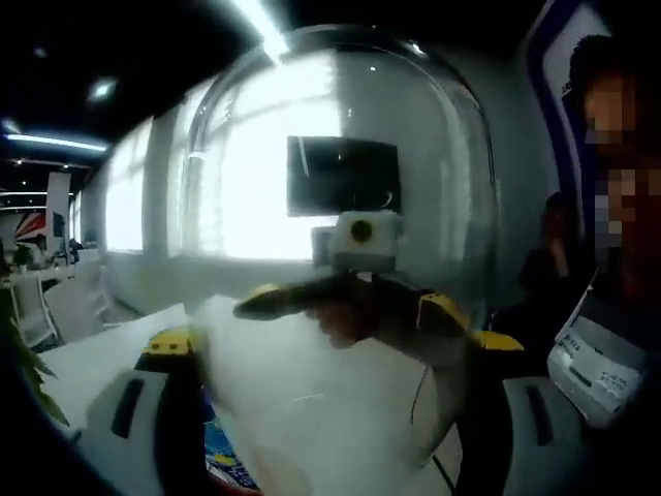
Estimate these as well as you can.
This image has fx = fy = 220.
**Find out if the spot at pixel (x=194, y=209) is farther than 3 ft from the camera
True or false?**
true

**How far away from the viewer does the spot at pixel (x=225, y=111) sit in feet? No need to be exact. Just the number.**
5

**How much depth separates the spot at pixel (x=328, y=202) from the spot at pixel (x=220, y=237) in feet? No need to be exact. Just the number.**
2

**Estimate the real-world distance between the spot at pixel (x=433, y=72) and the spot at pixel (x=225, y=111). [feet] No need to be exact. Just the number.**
6

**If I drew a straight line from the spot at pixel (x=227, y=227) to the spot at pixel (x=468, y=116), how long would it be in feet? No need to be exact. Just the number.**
7

